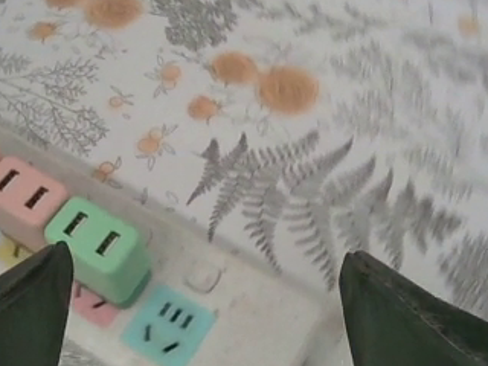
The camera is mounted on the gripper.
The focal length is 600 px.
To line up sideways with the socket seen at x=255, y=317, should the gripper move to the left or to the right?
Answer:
Right
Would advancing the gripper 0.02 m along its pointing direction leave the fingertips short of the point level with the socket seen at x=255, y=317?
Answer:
Yes
